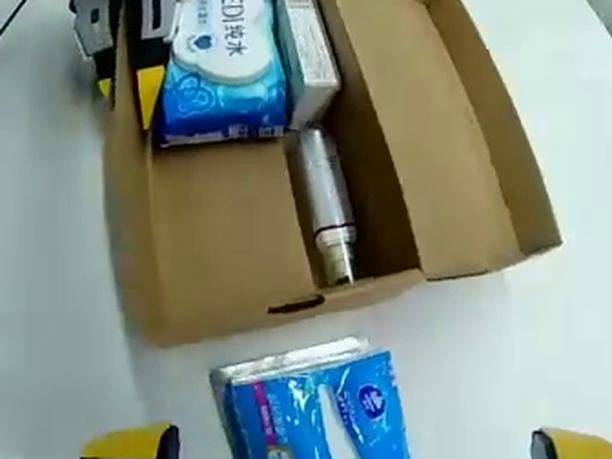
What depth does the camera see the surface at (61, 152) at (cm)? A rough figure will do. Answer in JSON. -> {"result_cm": 27}
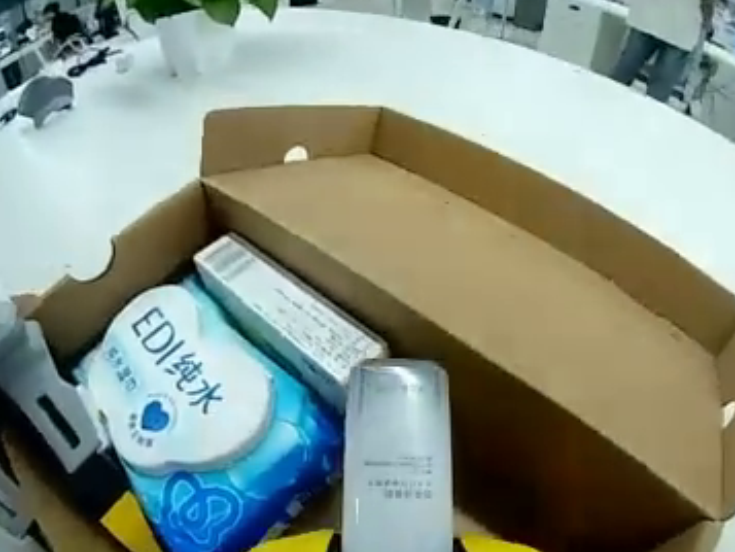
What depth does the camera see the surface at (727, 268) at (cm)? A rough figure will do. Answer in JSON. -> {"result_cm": 31}
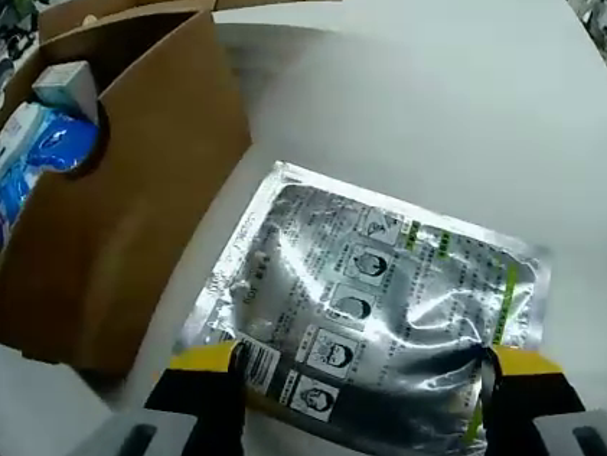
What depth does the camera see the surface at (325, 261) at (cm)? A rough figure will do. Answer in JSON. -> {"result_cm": 14}
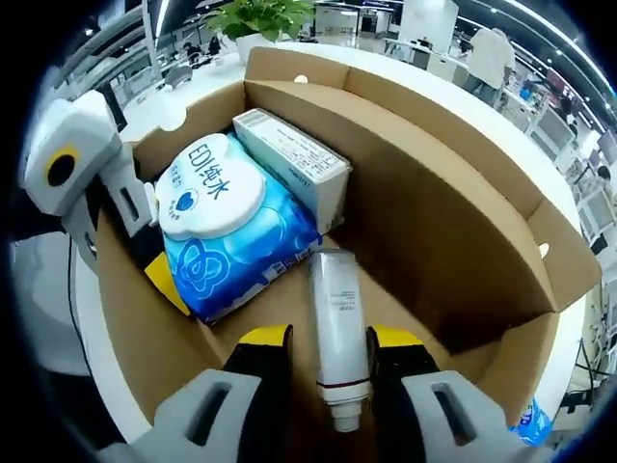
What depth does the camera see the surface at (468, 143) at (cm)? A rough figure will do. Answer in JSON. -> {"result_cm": 16}
